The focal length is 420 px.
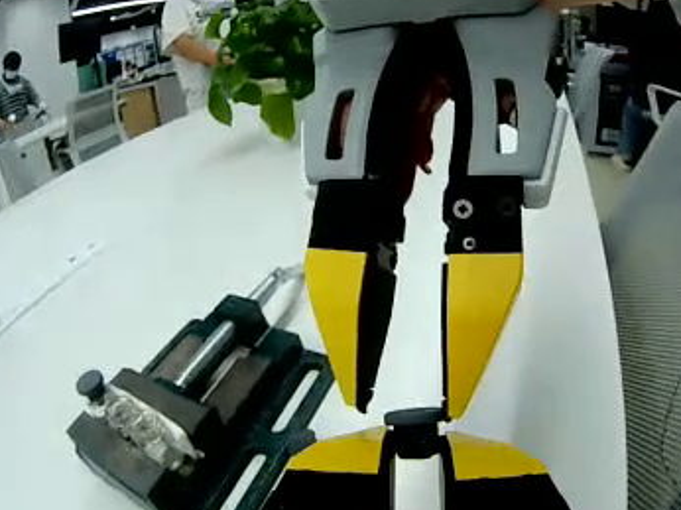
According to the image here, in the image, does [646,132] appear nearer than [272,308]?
No

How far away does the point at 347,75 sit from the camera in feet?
0.443

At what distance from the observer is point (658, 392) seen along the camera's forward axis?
0.667 ft

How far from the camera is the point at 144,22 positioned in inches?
193.73

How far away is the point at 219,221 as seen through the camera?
0.508 m

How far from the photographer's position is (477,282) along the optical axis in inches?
4.62

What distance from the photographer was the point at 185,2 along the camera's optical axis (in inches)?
56.08

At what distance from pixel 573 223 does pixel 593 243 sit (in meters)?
0.045

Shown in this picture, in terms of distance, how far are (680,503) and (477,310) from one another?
7.23 inches

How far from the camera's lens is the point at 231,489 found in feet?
0.646

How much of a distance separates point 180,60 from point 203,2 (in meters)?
0.266

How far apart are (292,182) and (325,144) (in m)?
0.463

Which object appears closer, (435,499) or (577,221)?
(435,499)

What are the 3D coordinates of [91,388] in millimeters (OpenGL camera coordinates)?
(-138, -70, -189)

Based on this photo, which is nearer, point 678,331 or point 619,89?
point 678,331

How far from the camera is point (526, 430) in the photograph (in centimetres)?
20.3

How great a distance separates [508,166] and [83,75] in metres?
4.565

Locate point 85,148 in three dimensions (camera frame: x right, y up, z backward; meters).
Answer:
(-2.037, 0.811, -2.763)

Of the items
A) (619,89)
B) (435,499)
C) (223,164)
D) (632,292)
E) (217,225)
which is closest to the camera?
(435,499)

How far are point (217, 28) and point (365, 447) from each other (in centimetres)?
80.4

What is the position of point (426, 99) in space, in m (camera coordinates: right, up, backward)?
(0.032, 0.061, -0.153)

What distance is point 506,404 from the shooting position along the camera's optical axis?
8.72 inches

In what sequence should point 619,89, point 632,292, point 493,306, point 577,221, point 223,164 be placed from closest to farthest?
point 493,306 < point 632,292 < point 577,221 < point 223,164 < point 619,89
